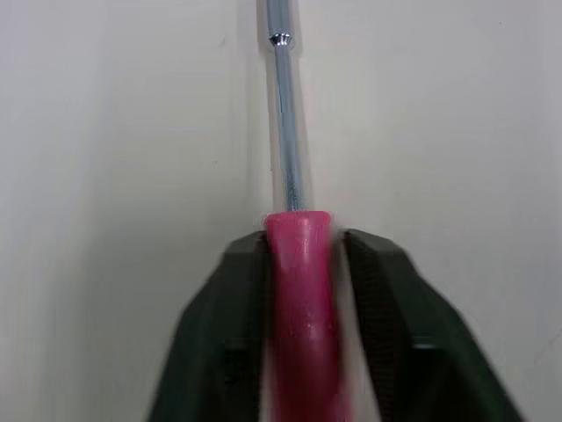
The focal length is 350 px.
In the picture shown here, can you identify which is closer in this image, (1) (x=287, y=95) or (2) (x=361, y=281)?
(2) (x=361, y=281)

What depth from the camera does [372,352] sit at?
0.251 feet

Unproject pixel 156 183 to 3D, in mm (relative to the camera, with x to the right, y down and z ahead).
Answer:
(-38, -10, 109)

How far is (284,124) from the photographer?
105 millimetres

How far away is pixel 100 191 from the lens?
110 millimetres

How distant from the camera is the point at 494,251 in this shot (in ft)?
0.324

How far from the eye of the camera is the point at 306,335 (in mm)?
84

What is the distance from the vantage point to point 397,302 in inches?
2.55

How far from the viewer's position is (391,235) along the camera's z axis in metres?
0.100

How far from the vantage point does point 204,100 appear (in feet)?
0.371

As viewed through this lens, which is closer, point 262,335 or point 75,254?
point 262,335

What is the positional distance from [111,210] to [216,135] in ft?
0.133

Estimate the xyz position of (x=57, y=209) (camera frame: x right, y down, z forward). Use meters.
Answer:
(-0.070, -0.002, 0.110)

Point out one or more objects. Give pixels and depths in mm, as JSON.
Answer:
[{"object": "pink-handled screwdriver", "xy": [297, 265], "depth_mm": 89}]

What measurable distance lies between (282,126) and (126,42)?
65 millimetres

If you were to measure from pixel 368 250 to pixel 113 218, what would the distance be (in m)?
0.078

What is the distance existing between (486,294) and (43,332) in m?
0.130
